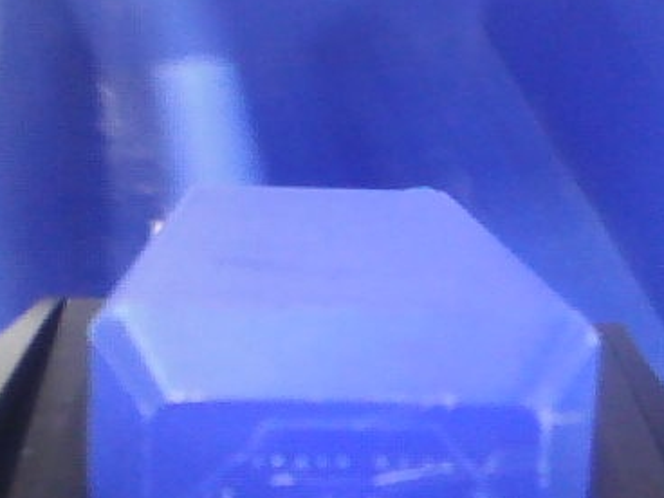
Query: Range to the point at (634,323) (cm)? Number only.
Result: 49.3
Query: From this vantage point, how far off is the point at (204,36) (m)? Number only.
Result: 0.629
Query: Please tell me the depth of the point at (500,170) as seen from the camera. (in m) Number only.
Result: 0.573
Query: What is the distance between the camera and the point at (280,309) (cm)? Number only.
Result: 7.9
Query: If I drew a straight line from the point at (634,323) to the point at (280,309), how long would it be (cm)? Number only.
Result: 44.8
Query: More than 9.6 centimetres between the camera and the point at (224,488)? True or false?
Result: false
